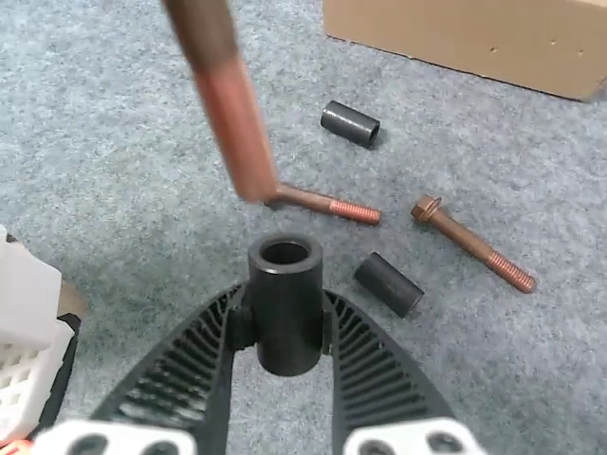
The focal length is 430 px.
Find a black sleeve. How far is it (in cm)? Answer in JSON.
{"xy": [285, 294], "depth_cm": 10.9}
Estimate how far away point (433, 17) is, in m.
0.27
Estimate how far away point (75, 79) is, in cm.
31.0
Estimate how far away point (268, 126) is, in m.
0.28
